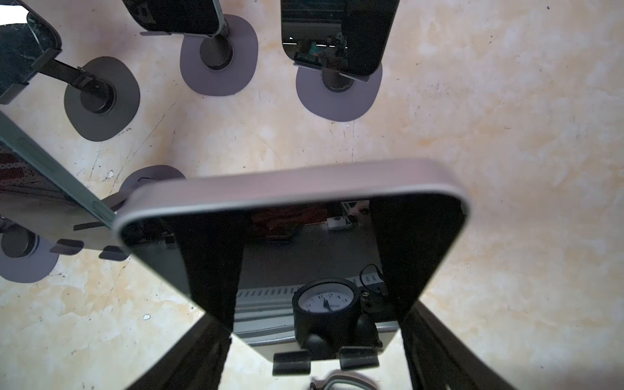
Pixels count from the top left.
Tell me the distance from the camera to pixel (405, 149).
[A] 209 mm
[B] 408 mm
[C] 55 mm
[D] 107 mm
Answer:
A
How far off is pixel (504, 50) from whoever took this picture?
[A] 847 mm
[B] 420 mm
[C] 208 mm
Answer:
C
Looking at this photo, what's the depth of pixel (110, 110)?
[A] 233 mm
[B] 666 mm
[C] 394 mm
Answer:
A
distance pixel (440, 289) and pixel (298, 149)
[A] 181 mm
[B] 365 mm
Answer:
A
So how far away from us is pixel (298, 149) in this picture?
[A] 451 mm
[B] 936 mm
[C] 1944 mm
[D] 217 mm
Answer:
D
How far off is pixel (122, 123) from whoever took this picture?
[A] 108 mm
[B] 493 mm
[C] 231 mm
Answer:
C
Has pixel (440, 289) got more than 400 mm of space between it and the camera?
[A] No
[B] Yes
Answer:
A
Between pixel (405, 149) and pixel (504, 50), what's the distance?
[A] 61 mm
[B] 275 mm
[C] 129 mm
[D] 585 mm
Answer:
C
